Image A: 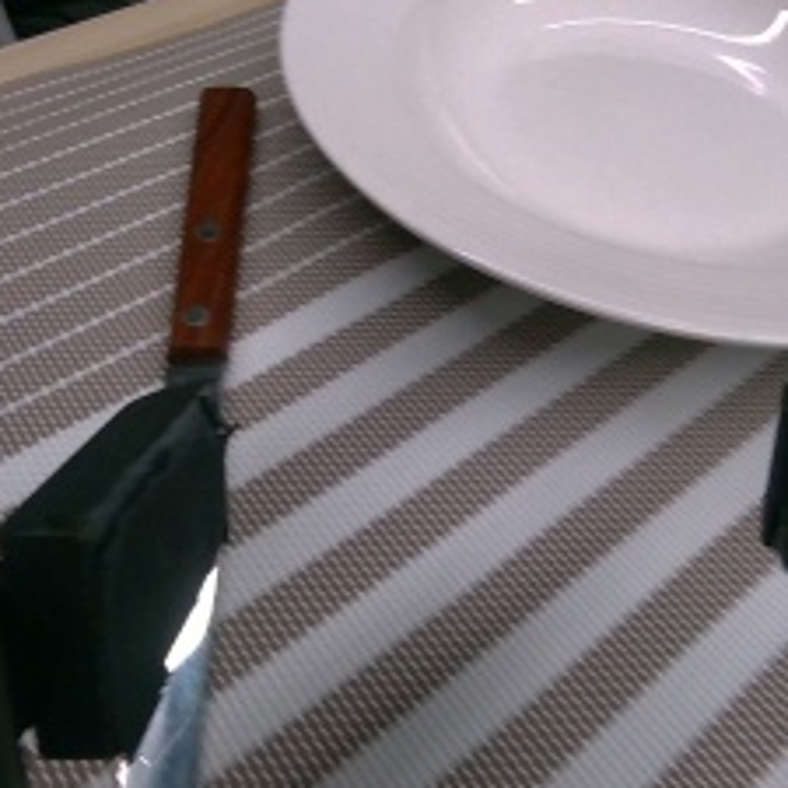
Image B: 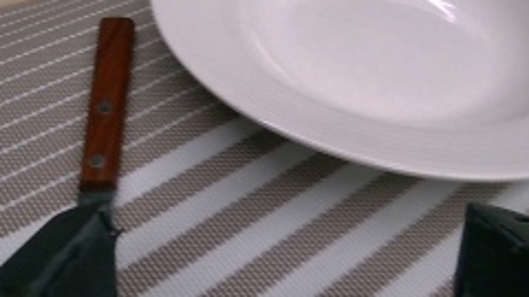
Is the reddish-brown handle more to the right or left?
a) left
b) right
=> a)
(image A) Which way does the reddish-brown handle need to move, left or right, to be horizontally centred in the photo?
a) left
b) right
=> b)
